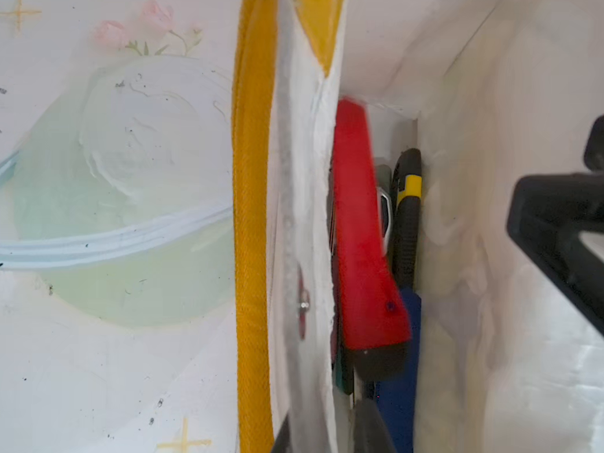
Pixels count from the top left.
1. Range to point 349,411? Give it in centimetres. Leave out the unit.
26.4
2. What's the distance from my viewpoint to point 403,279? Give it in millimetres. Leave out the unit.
261
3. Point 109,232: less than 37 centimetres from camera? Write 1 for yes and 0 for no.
1
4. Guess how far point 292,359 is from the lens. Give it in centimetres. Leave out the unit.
8.1
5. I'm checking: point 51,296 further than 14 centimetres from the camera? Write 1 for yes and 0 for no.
1
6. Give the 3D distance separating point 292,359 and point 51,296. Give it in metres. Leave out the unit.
0.256
